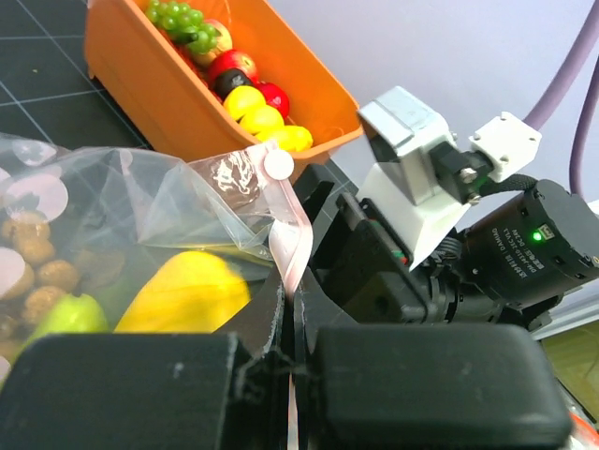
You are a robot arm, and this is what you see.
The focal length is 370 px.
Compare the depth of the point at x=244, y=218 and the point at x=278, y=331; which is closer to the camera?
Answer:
the point at x=278, y=331
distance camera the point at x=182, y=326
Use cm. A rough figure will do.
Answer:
16 cm
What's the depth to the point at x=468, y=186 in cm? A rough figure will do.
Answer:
15 cm
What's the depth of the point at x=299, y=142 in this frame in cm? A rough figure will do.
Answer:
56 cm
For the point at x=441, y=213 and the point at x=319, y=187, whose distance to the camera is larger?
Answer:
the point at x=319, y=187
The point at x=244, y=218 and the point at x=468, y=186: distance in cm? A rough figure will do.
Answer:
10 cm
